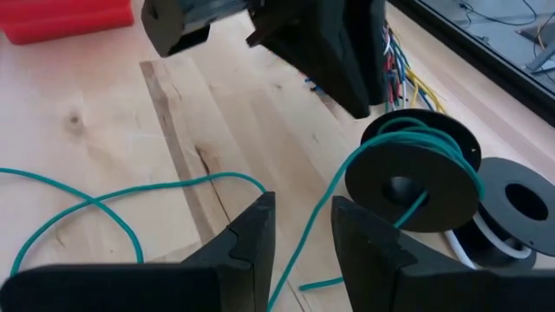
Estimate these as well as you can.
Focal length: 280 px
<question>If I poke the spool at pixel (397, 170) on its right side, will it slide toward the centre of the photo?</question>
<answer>yes</answer>
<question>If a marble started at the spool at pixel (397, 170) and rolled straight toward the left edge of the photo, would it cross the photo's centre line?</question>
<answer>yes</answer>
